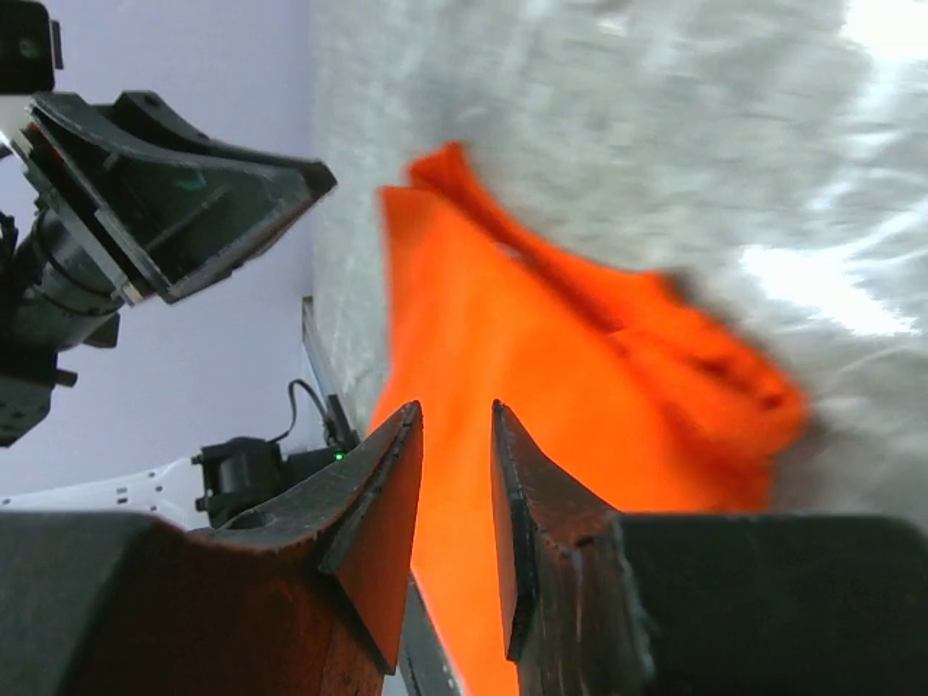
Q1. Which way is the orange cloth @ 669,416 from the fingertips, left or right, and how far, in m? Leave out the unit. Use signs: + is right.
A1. 0.059

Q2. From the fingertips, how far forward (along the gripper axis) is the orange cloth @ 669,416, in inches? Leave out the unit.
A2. 0.2

